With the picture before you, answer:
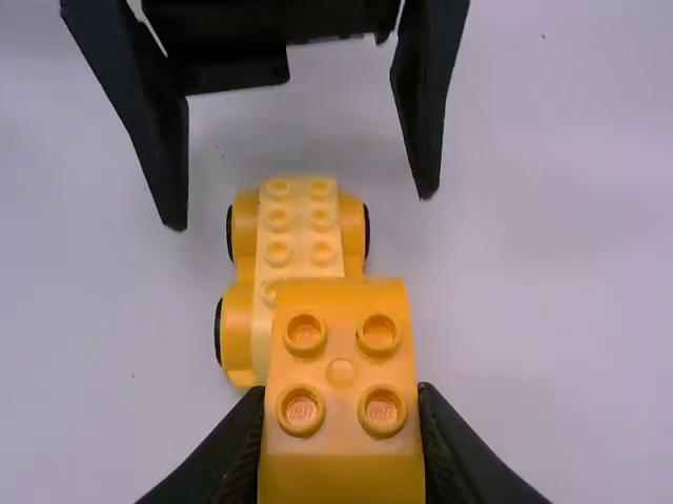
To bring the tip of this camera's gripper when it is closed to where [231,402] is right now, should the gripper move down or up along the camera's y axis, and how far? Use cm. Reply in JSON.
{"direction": "down", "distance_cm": 2.1}

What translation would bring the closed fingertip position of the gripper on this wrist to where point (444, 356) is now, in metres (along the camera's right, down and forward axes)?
(0.044, 0.007, 0.077)

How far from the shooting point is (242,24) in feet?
0.56

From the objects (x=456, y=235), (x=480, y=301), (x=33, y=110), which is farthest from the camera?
(x=33, y=110)

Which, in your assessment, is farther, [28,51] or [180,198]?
[28,51]

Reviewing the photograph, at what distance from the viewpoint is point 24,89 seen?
26.2 cm

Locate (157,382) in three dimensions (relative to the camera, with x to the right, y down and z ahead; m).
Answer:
(-0.070, 0.049, 0.159)

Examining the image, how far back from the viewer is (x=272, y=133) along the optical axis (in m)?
0.25

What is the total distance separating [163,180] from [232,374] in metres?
0.07

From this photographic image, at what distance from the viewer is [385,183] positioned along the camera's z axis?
230 mm

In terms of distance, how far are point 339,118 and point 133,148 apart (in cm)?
12.4

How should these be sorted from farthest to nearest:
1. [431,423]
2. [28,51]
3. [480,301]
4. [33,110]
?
[28,51]
[33,110]
[480,301]
[431,423]

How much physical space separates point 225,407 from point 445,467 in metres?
0.11

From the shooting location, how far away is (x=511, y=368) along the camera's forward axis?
17.1 cm

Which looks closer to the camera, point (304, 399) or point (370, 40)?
point (304, 399)

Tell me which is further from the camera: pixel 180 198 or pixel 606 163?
pixel 606 163

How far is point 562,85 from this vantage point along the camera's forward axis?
11.88 inches

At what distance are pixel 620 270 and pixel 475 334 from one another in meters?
0.09

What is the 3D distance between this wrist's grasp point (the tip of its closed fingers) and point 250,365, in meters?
0.05

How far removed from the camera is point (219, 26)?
0.555ft

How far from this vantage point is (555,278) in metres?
0.20

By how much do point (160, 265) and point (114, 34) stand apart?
0.10 metres

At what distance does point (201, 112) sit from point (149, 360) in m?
0.16

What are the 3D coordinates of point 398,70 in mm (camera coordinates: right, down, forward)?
(26, -82, 181)

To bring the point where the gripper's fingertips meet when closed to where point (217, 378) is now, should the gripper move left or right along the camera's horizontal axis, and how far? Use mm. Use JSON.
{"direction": "left", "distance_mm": 48}

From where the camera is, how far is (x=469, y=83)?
11.61 inches

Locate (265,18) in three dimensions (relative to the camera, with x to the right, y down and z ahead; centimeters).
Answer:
(-3.0, -9.8, 16.8)
